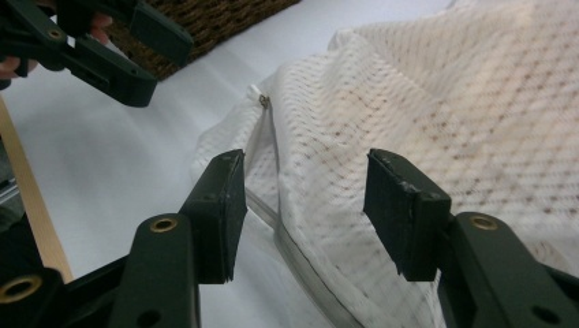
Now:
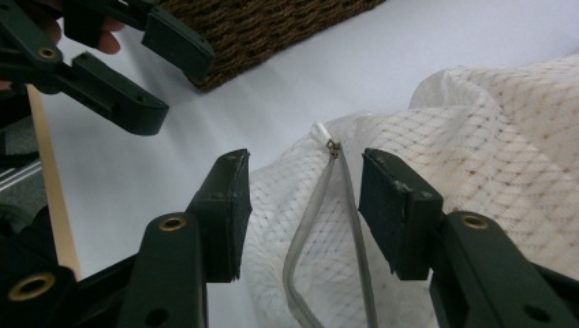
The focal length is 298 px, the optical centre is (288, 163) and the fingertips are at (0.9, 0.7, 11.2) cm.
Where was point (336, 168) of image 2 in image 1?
[267, 117]
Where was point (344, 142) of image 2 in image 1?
[271, 94]
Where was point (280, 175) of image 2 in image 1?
[227, 129]
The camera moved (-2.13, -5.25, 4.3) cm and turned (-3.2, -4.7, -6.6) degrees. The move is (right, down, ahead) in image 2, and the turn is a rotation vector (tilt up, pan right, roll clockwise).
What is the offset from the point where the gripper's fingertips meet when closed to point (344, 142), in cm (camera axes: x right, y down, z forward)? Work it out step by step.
Same point in image 1: (271, 94)
Lens distortion: small
Without the rotation = (271, 94) rotated by (3.2, 4.7, 6.6) degrees = (304, 76)
Shift in y = 76 - 142 = -66 px
Pixels from centre = 76 - 163 = -87 px
Depth = (focal length * move down - pixels from centre * move ahead) / shift = (298 * (-5.25) - (-87) * 4.3) / (-66) = (-1564.5 - (-374.1)) / (-66) = -1190.4 / (-66) = 18.0 cm
Right of the camera = (x - centre x) * depth / focal length = (344 - 288) * 18.0 / 298 = 3.4 cm
Down from the camera = (y - centre y) * depth / focal length = (142 - 163) * 18.0 / 298 = -1.3 cm
Offset = (right, down, depth) - fingertips = (3.4, -1.3, 18.0) - (0.9, 0.7, 11.2) = (2.5, -2.0, 6.8) cm
Between the fingers? no
